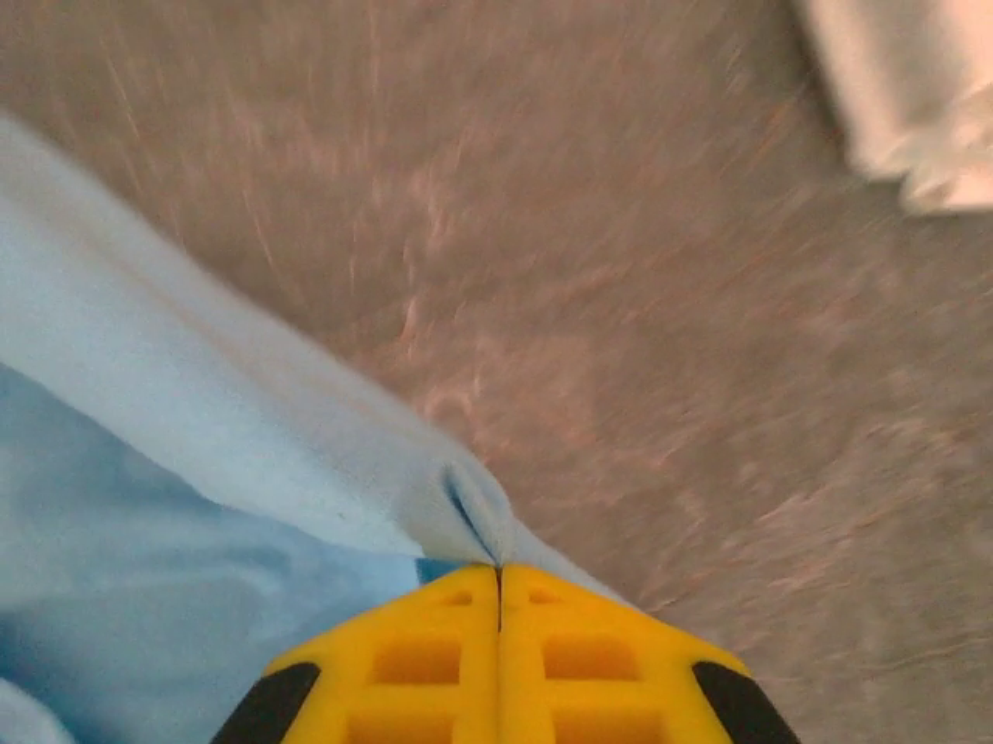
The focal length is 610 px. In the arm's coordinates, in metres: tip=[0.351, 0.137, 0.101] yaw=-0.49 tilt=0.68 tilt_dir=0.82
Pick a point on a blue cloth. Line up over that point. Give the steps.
Blue cloth: pixel (214, 495)
Where the gripper would land: (441, 545)
Offset right in the image ~ -0.061 m
Offset up in the image ~ 0.015 m
Image right, in the arm's axes = (cos(yaw), sin(yaw)) = (cos(-0.49), sin(-0.49)) = (0.882, -0.471)
Image up, in the arm's axes = (-sin(yaw), cos(yaw)) = (0.471, 0.882)
Move = offset right * image right + offset up * image up = -0.061 * (0.882, -0.471) + 0.015 * (0.471, 0.882) = (-0.047, 0.042) m
Target = tip + move = (0.351, 0.137) + (-0.047, 0.042) = (0.304, 0.179) m
Length of the move = sqrt((-0.047)**2 + 0.042**2) = 0.063 m
Lined up before moving (within 0.02 m)? 0.063 >= 0.02, so no
